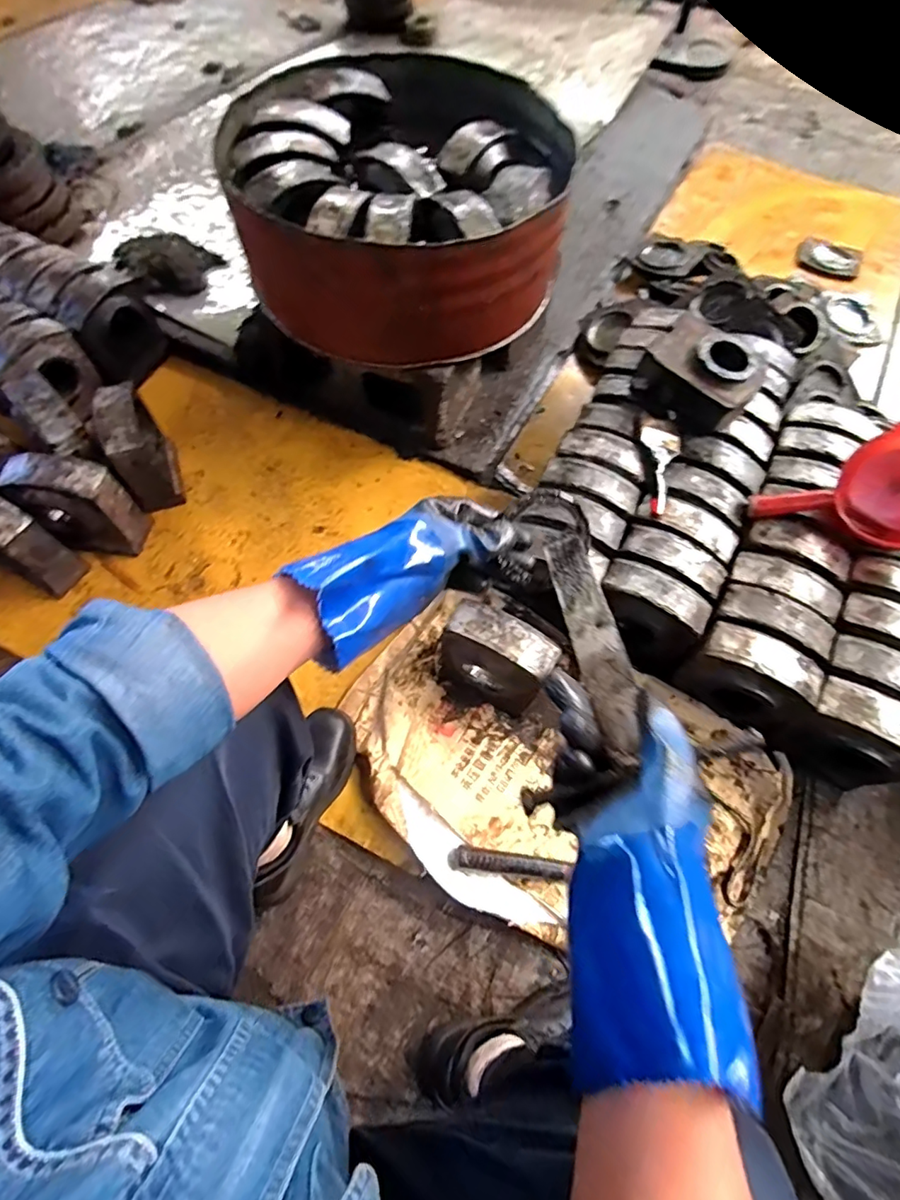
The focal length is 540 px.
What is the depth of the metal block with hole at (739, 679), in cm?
78.1
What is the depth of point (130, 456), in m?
0.939
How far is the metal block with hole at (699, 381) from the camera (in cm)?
89.6
